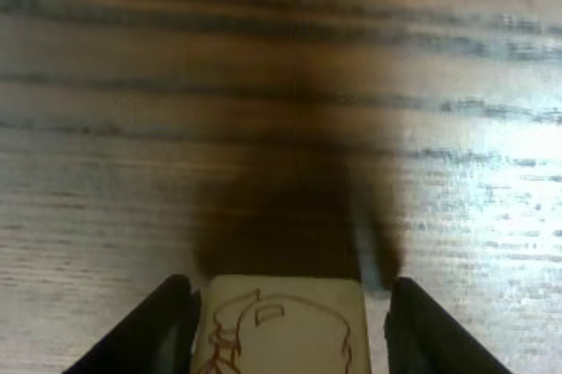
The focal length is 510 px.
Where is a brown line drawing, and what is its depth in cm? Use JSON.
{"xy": [259, 323], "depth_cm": 8.5}
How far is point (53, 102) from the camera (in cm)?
8.1
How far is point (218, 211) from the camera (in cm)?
9.2
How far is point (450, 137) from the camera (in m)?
0.082
